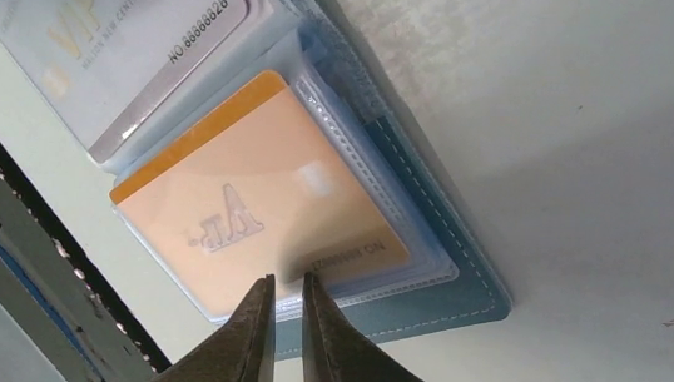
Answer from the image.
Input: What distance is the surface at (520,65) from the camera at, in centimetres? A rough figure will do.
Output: Estimated at 10 centimetres.
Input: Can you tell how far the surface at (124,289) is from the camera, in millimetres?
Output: That's 233 millimetres.
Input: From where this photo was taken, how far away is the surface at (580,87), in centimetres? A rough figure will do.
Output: That's 10 centimetres.
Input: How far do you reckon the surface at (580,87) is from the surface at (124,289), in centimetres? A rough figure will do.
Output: It comes to 20 centimetres.
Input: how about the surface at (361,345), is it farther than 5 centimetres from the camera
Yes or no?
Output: Yes.
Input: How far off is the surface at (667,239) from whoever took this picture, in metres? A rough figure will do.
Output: That's 0.11 metres.
